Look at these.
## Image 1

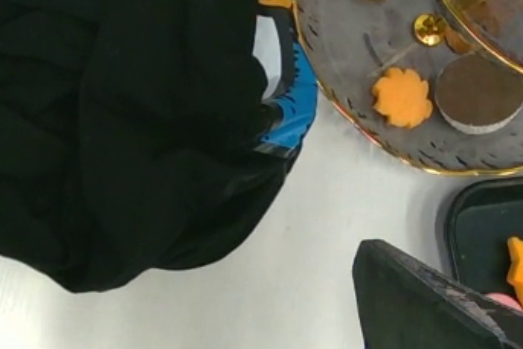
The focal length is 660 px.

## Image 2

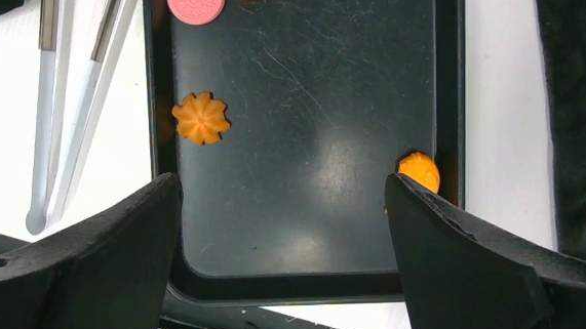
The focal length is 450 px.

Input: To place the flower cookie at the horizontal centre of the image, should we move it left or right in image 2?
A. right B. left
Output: A
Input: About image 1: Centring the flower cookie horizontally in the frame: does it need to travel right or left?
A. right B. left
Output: B
